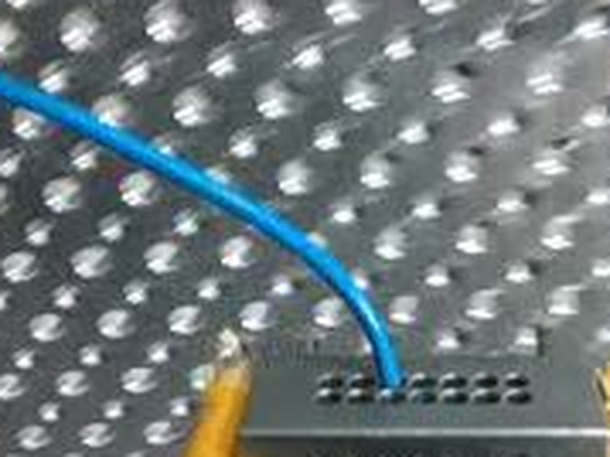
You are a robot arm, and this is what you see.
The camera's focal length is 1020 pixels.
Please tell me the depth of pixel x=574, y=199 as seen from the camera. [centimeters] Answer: approx. 22.5 centimeters
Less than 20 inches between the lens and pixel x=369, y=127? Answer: yes
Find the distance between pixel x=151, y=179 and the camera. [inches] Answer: approx. 9.8 inches
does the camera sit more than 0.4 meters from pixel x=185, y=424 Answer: no
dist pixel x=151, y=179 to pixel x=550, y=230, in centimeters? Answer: approx. 9.4 centimeters
